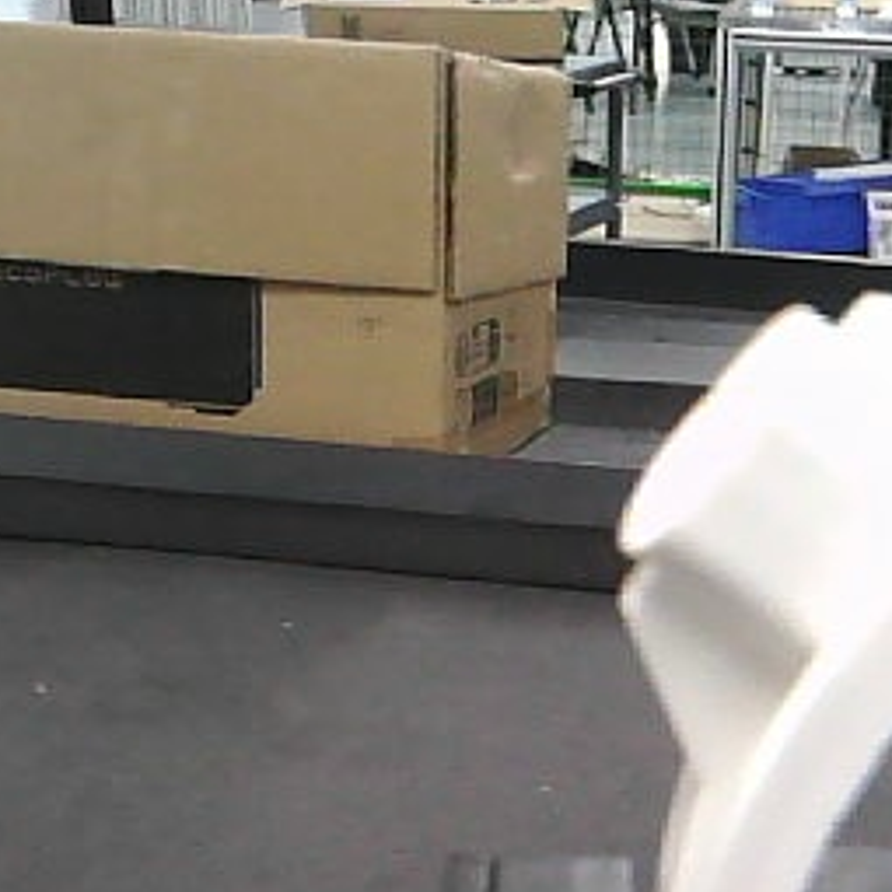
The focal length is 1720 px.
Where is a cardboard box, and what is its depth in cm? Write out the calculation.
Position in the image: (285, 236)
Edges: (92, 419), (120, 28)
Apparent size = √((120 − 92)² + (419 − 28)²) = 392 px
Physical size ≈ 22.5 cm
Depth = focal length × physical size / apparent size = 1720 × 22.5 / 392 = 98.7 cm
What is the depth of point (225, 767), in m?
0.789
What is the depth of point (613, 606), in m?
0.959
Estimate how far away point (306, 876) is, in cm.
70.9
